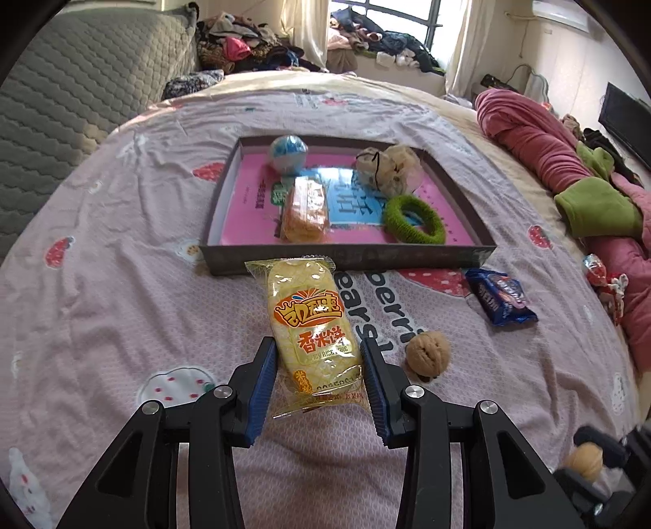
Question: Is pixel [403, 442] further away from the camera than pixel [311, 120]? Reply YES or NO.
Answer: NO

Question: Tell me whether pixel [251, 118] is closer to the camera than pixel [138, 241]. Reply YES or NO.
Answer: NO

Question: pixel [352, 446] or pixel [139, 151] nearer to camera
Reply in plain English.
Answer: Looking at pixel [352, 446] and pixel [139, 151], what sits nearer the lens is pixel [352, 446].

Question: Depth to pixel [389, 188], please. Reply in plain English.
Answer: In camera coordinates, pixel [389, 188] has a depth of 0.286 meters.

